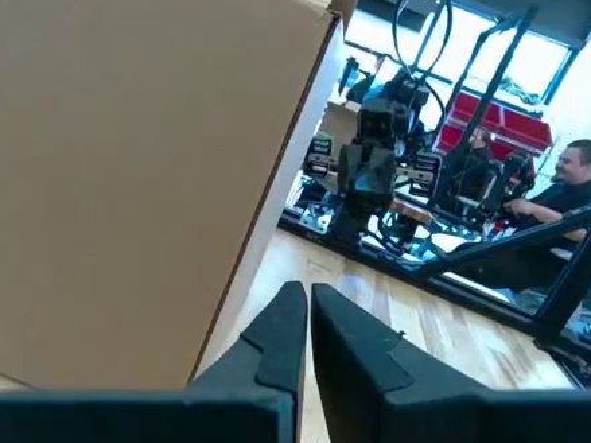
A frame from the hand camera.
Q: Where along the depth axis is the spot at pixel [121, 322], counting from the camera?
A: About 26.1cm from the camera.
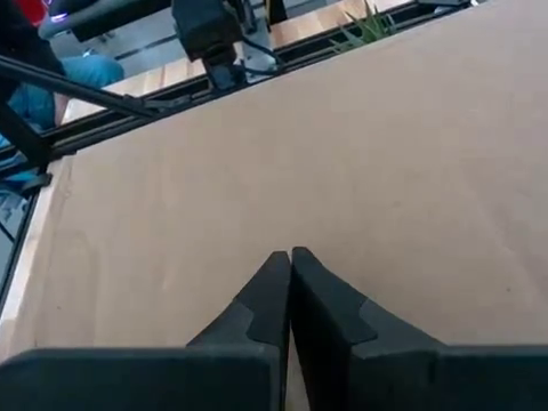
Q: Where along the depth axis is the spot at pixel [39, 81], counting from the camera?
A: About 45.8cm from the camera.
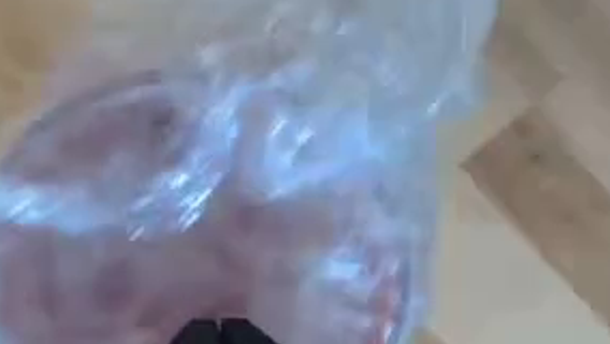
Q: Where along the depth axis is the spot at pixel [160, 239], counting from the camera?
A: About 22.4cm from the camera.
